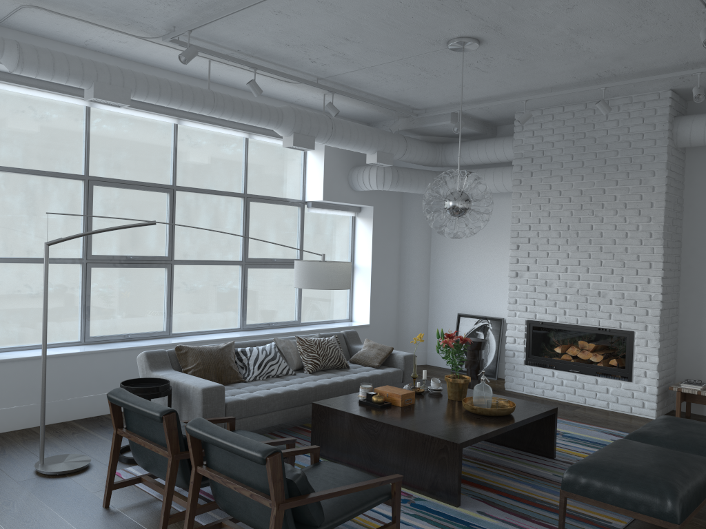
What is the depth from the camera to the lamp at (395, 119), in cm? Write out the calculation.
Opposite edges: (393, 112), (393, 133)
True size across the view: about 23.0 cm
Size in the image = 133 - 112 = 21 px
Focal length: about 610 px
Depth = focal length * true size / size in the image = 610 * 23.0 / 21 = 668.1 cm
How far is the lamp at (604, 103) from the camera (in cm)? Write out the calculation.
Opposite edges: (602, 88), (609, 113)
True size across the view: about 24.0 cm
Size in the image = sqrt((609 - 602)^2 + (113 - 88)^2) = 26 px
Depth = focal length * true size / size in the image = 610 * 24.0 / 26 = 563.1 cm
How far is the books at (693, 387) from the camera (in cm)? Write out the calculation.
Opposite edges: (680, 386), (703, 388)
True size across the view: about 22.1 cm
Size in the image = sqrt((703 - 680)^2 + (388 - 386)^2) = 23 px
Depth = focal length * true size / size in the image = 610 * 22.1 / 23 = 586.1 cm
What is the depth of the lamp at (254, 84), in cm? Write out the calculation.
Opposite edges: (254, 69), (261, 93)
True size across the view: about 21.6 cm
Size in the image = sqrt((261 - 254)^2 + (93 - 69)^2) = 25 px
Depth = focal length * true size / size in the image = 610 * 21.6 / 25 = 527.0 cm
